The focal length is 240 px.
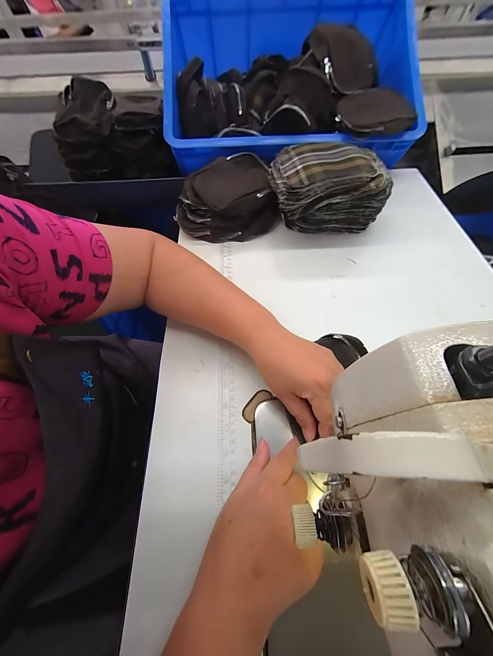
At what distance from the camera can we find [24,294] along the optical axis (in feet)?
0.668

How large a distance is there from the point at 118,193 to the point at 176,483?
2.115 ft

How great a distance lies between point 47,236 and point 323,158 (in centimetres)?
40.9

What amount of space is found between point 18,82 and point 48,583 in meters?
1.265

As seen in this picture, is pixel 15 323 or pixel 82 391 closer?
pixel 15 323

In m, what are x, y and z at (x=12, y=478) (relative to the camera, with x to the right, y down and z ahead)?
(-0.202, 0.130, 0.204)

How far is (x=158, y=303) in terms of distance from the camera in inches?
12.88

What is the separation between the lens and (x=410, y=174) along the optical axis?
558 mm

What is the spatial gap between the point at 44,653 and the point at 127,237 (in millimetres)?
1083

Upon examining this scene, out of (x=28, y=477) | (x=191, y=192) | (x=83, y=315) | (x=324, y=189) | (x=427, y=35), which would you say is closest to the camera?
(x=28, y=477)

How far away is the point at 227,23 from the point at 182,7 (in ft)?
0.350

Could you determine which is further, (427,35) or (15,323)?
(427,35)

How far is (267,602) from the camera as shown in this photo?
0.170 metres

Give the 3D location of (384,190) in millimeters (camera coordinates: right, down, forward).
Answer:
(220, -219, 378)

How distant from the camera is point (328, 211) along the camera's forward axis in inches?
15.73

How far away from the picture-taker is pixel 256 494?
0.199 m

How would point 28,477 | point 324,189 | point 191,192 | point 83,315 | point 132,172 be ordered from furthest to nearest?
point 132,172 → point 191,192 → point 324,189 → point 83,315 → point 28,477

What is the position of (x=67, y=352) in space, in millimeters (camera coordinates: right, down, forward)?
(-183, 25, 243)

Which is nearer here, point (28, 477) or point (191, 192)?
point (28, 477)

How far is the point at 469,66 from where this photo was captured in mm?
741

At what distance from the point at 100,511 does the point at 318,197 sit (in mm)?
569

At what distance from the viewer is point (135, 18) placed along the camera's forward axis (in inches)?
36.42

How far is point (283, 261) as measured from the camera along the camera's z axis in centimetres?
41.3
